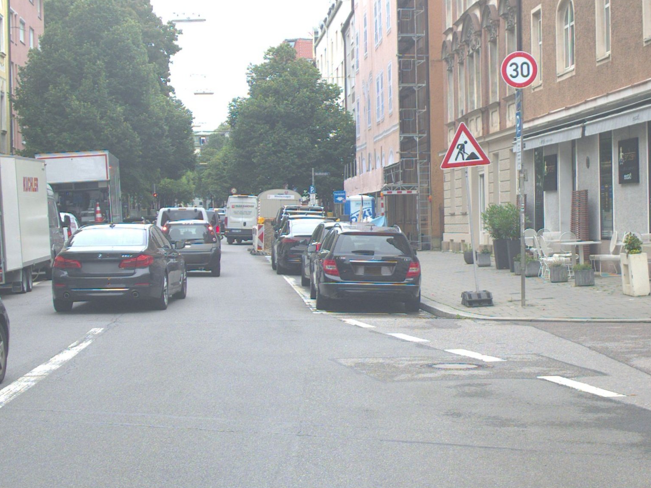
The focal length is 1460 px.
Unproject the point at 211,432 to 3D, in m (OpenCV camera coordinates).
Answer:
(-0.83, 1.36, 10.68)

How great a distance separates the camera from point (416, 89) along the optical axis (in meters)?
61.2

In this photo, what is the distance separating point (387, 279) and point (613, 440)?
45.0 ft

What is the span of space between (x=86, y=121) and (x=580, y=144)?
35812 millimetres

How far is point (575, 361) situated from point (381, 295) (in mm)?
8801

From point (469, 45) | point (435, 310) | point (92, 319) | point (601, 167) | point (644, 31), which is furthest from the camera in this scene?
point (469, 45)

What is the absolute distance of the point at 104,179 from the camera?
5125 centimetres

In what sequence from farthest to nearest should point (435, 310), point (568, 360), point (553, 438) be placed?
point (435, 310) > point (568, 360) > point (553, 438)

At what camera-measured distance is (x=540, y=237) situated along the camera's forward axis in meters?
37.6

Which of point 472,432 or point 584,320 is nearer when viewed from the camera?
point 472,432

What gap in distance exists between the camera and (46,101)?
68.9 meters

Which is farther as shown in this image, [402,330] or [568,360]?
[402,330]

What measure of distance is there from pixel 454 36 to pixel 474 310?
122 feet

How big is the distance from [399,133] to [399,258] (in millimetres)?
39912

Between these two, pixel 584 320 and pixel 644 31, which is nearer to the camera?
pixel 584 320

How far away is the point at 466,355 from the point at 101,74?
179 feet

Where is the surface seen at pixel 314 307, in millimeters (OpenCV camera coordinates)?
(-181, 1091, 25132)

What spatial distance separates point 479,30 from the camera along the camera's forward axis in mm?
49373

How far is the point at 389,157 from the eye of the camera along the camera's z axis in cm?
6905

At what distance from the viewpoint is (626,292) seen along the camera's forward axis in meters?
25.1

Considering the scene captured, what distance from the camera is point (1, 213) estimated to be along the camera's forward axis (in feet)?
103

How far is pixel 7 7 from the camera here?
69.6 metres

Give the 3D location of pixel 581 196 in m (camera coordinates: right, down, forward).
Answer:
(6.41, -1.19, 36.74)
